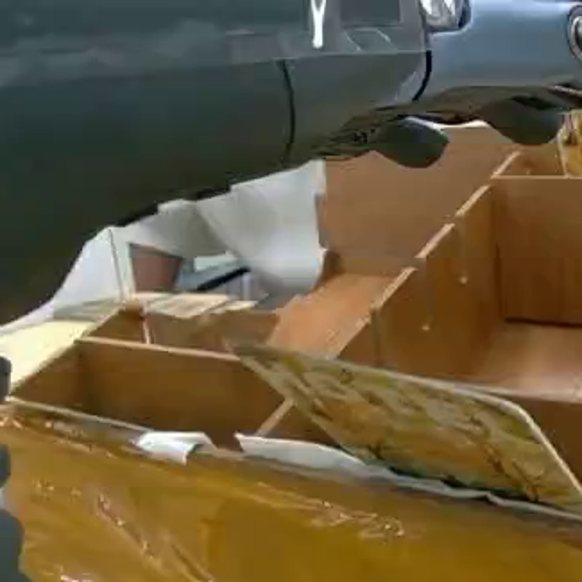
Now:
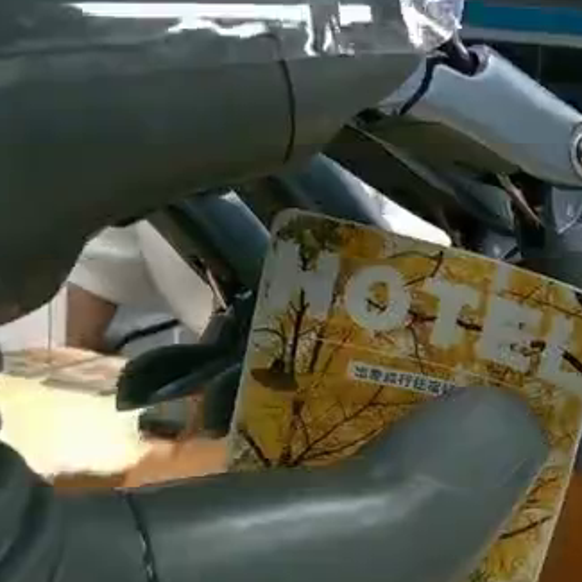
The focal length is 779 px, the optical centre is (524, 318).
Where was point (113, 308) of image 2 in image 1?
[178, 263]
